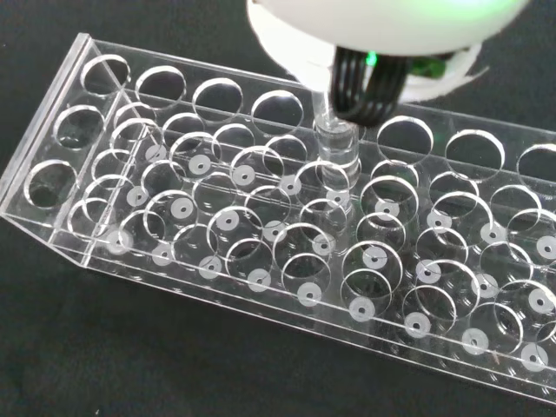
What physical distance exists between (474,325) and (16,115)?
25.7 cm

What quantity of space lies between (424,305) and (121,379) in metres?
0.14

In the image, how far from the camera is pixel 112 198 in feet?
0.84

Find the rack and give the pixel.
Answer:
[217,226]

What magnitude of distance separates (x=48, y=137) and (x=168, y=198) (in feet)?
0.23

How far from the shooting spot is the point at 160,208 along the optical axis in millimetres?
259

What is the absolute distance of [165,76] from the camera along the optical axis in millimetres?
215

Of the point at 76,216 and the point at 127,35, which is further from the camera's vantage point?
the point at 127,35

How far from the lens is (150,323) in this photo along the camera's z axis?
9.51 inches

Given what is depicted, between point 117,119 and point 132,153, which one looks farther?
point 132,153

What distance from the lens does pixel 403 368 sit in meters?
0.23

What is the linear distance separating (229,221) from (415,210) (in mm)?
87

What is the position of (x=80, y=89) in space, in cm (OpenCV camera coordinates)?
(-8.0, -4.8, 21.3)

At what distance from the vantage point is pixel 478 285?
0.23 meters

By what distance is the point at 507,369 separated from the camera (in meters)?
0.22

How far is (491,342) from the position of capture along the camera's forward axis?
0.737 feet

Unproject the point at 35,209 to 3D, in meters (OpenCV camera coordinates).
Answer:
(-0.093, 0.000, 0.202)

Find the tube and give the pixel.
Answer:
(336, 158)

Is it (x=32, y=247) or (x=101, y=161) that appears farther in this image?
(x=32, y=247)
